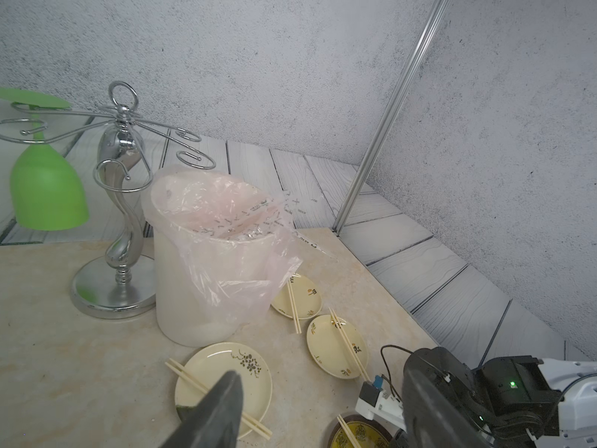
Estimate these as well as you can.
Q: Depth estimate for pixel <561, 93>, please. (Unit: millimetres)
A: 517
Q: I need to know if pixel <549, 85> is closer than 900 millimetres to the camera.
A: Yes
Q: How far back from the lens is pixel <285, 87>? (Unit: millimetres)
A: 622
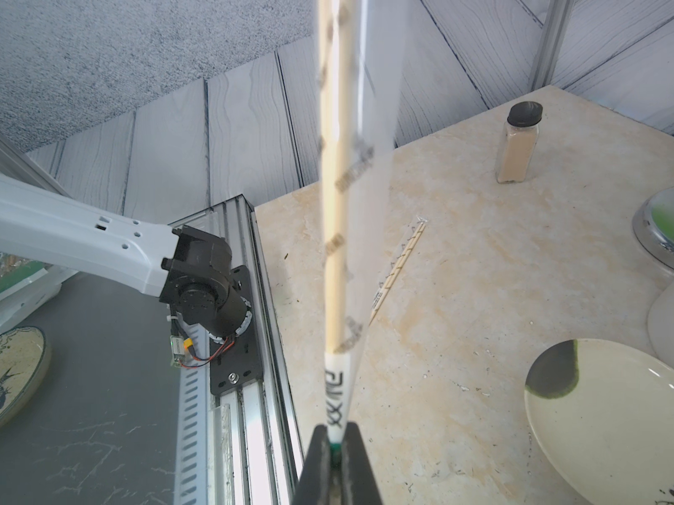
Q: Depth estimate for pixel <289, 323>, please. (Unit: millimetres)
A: 400
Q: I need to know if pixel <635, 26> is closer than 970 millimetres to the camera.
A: Yes
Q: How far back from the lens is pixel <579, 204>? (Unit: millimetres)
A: 415
